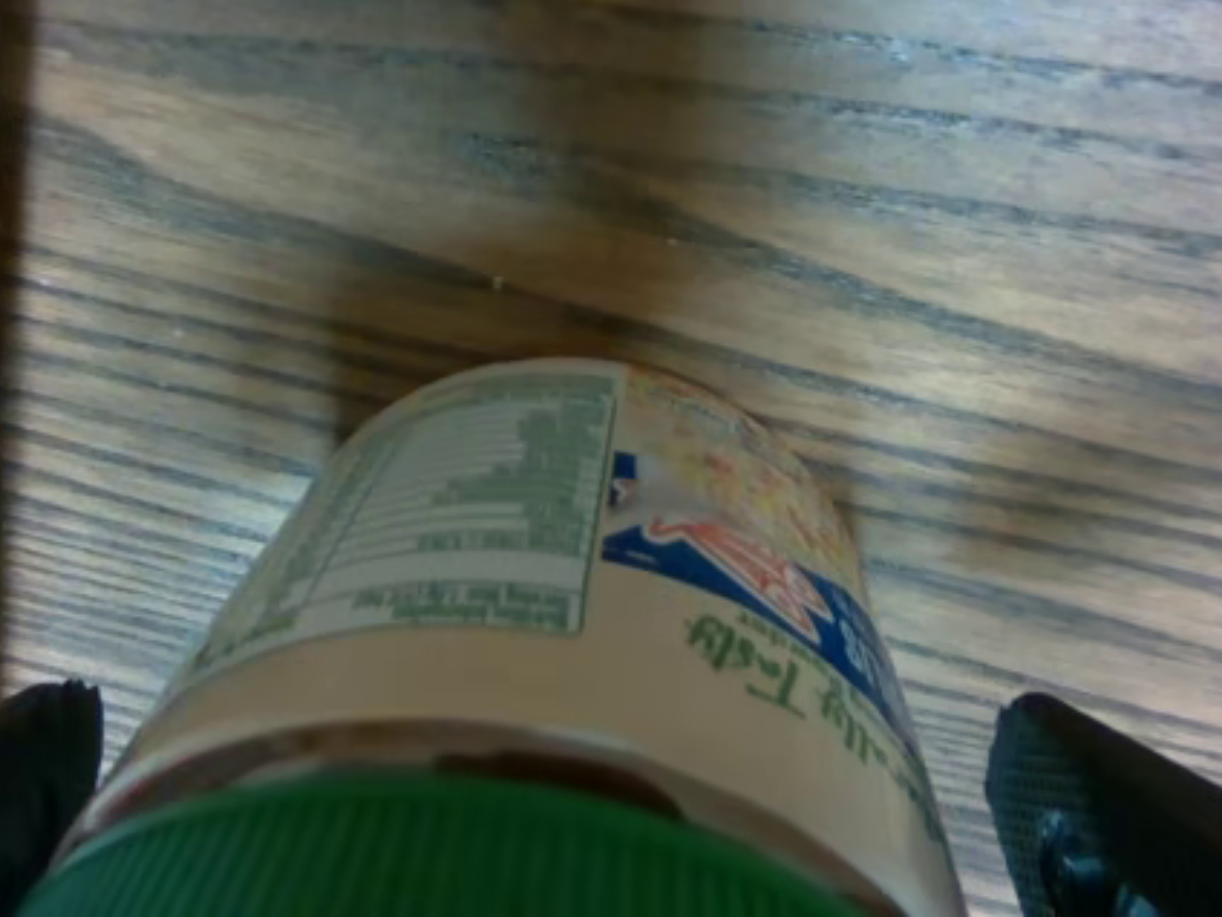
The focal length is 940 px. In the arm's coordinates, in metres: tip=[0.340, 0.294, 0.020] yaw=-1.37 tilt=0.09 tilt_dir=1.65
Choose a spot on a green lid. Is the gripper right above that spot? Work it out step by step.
Green lid: pixel (404, 843)
Where the gripper would land: (565, 592)
Offset right in the picture ≈ -0.005 m
Offset up in the picture ≈ 0.026 m (as if seen from straight overhead; perspective puts the point's pixel below the landing spot)
Picture right, in the arm's axes = (cos(yaw), sin(yaw)) = (cos(-1.37), sin(-1.37)) = (0.199, -0.980)
Picture up, in the arm's axes = (-sin(yaw), cos(yaw)) = (0.980, 0.199)
Move = offset right × picture right + offset up × picture up = -0.005 × (0.199, -0.980) + 0.026 × (0.980, 0.199) = (0.024, 0.010) m
Goal = tip + move = (0.340, 0.294) + (0.024, 0.010) = (0.364, 0.304) m
Distance to move = √(0.024² + 0.010²) = 0.026 m
Lined up (within 0.02 m)? 0.026 ≥ 0.02, so no
